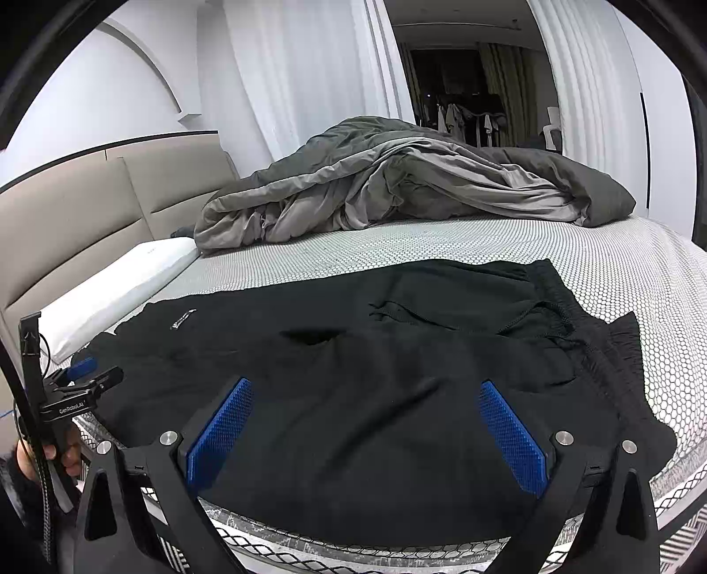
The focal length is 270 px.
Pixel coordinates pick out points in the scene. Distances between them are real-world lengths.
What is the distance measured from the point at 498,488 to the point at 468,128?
143.22 inches

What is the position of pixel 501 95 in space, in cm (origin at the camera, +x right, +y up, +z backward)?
(179.8, 256.1, -239.0)

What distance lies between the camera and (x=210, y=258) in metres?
0.80

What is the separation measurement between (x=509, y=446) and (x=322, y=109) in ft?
6.40

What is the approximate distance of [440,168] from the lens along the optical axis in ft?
2.06

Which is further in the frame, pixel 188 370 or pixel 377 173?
pixel 377 173

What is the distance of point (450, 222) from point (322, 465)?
685 mm

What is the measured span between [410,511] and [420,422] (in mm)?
64

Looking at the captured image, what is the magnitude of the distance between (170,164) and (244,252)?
44.30 inches

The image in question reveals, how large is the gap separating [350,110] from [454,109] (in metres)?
1.95

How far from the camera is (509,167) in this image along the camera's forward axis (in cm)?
68.6

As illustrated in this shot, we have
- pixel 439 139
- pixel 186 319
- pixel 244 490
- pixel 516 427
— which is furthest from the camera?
pixel 439 139

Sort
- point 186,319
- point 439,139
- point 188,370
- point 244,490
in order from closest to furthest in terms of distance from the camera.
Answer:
point 244,490 → point 188,370 → point 186,319 → point 439,139

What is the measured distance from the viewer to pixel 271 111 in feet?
4.93

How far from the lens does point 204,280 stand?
0.64 meters

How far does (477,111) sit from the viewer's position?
2.56 m

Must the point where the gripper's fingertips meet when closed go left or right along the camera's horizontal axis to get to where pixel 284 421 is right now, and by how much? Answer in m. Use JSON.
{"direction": "left", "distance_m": 0.062}

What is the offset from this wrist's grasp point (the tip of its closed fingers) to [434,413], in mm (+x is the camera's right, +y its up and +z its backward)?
(50, -45, -42)

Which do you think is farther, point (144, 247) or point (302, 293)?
point (144, 247)

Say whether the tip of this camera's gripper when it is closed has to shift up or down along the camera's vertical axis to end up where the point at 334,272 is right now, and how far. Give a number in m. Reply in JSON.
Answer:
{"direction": "up", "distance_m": 0.084}

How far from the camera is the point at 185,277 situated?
69.1 cm

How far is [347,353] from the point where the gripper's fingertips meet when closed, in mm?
114

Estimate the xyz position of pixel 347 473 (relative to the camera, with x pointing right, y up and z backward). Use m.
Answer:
(-0.008, -0.113, -0.146)

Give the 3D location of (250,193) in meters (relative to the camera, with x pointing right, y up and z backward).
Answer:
(-0.325, 0.306, -0.717)

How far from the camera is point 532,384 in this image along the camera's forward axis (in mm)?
174

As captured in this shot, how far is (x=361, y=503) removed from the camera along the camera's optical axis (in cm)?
12.7
